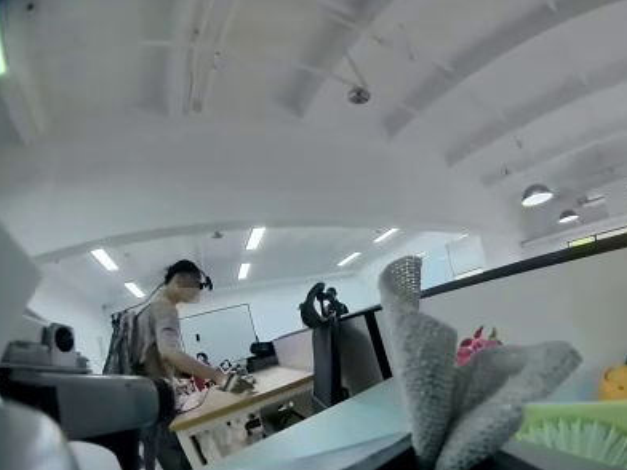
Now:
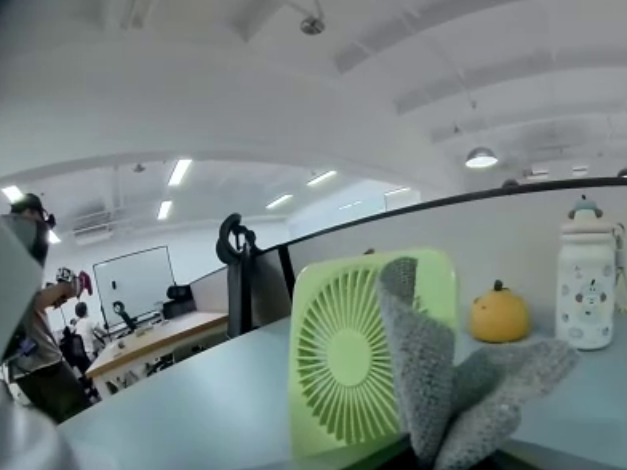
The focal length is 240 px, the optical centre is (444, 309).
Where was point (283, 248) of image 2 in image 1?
[370, 314]
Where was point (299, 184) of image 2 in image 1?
[367, 242]
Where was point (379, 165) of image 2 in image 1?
[439, 217]
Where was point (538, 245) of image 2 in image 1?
out of view
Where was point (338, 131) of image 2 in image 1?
[397, 191]
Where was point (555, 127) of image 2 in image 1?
[602, 149]
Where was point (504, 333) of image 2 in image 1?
out of view
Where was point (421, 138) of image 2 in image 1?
[474, 185]
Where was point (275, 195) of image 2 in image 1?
[345, 253]
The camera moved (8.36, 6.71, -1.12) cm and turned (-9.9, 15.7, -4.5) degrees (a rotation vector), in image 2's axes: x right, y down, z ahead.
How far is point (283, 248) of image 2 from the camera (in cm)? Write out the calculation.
Match in image 1: (370, 314)
Lens distortion: too large to triangulate
Depth by eye ≈ 75.5 cm
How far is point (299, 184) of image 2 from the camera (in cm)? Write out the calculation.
Match in image 1: (367, 242)
Lens distortion: too large to triangulate
Depth by eye ≈ 411.6 cm
